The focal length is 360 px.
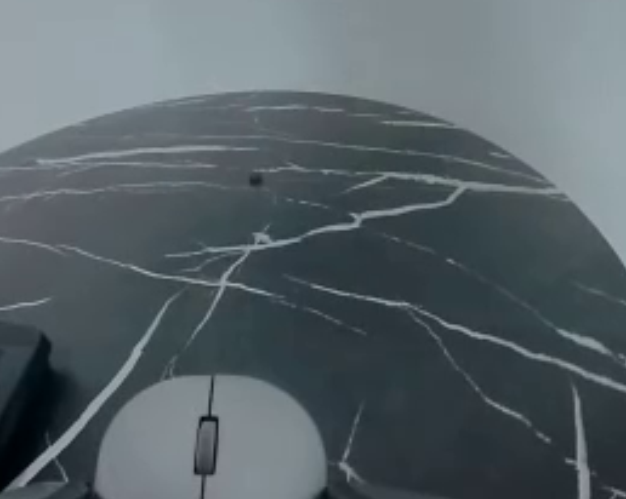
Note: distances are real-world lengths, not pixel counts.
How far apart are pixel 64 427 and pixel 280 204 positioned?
19.0 centimetres

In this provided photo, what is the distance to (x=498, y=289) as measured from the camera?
18.6cm

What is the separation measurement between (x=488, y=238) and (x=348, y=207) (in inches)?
3.45

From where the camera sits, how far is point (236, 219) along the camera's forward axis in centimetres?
23.9

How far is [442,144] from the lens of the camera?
34.4 centimetres

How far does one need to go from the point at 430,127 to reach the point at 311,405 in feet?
1.095

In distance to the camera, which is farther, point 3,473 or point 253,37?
point 253,37

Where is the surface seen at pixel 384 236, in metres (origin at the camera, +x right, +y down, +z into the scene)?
(0.041, -0.008, 0.221)

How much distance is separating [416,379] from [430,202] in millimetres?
144

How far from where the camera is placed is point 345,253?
0.679 feet

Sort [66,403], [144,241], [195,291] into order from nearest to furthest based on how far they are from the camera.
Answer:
[66,403] < [195,291] < [144,241]

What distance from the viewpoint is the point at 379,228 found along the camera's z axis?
0.228 metres

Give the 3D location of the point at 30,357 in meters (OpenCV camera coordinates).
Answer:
(-0.111, 0.041, 0.112)

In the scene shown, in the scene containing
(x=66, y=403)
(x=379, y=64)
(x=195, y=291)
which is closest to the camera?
(x=66, y=403)

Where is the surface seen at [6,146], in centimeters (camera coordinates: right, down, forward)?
(-69.7, -27.9, 66.5)

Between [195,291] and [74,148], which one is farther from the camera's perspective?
[74,148]

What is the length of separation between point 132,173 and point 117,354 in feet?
0.764

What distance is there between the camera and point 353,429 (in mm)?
122

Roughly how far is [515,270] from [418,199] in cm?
8.2

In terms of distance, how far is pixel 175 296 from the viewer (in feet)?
0.576

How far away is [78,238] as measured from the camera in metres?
0.227

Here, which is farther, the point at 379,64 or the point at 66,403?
the point at 379,64

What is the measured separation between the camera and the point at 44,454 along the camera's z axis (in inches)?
3.86
